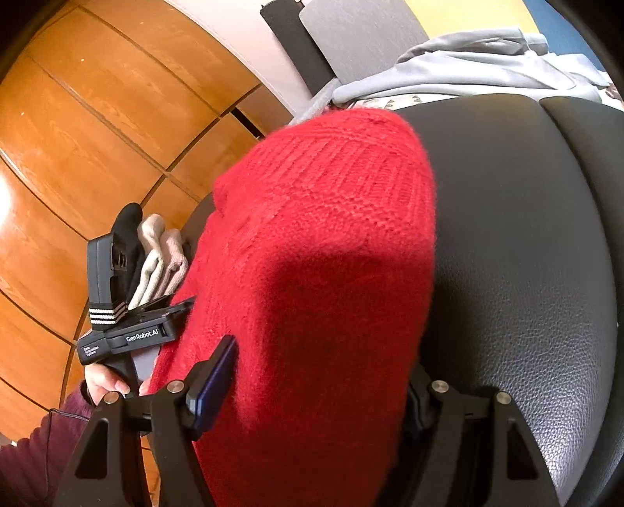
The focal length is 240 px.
Find the depth of point (x=351, y=314).
Options: 16.2 cm | 8.1 cm
8.1 cm
Which is at less depth: point (x=183, y=194) or point (x=316, y=338)?
Options: point (x=183, y=194) | point (x=316, y=338)
point (x=316, y=338)
Which is nearer to us in this shot, point (x=440, y=172) or point (x=152, y=252)?
Options: point (x=152, y=252) | point (x=440, y=172)
point (x=440, y=172)
What's the 3D distance point (x=440, y=172) to point (x=351, y=314)?
Options: 7.9 cm | 16.0 cm | 32.6 cm | 3.9 cm
16.0 cm
In this picture, how far from the camera is point (x=259, y=120)?
Options: 18.7 cm | 58.1 cm | 102.2 cm | 33.0 cm
102.2 cm
In this picture, how far from the camera is point (x=108, y=295)?
Options: 4.5 cm | 15.7 cm | 10.3 cm | 6.8 cm
15.7 cm
How far from point (x=108, y=295) is point (x=152, y=252)?
Options: 12.5 cm | 7.1 cm | 4.0 cm | 22.1 cm
22.1 cm
